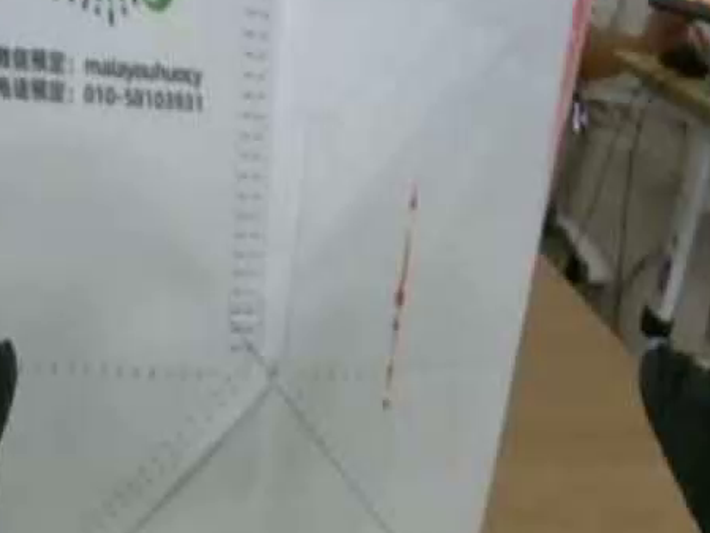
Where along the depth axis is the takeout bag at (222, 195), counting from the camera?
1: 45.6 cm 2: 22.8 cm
2: 22.8 cm

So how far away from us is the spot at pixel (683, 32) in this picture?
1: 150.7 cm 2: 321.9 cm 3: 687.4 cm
1: 150.7 cm

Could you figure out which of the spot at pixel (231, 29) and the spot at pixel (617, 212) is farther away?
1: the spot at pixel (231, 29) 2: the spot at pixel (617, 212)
2: the spot at pixel (617, 212)

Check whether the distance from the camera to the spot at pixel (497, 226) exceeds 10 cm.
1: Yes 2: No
1: Yes

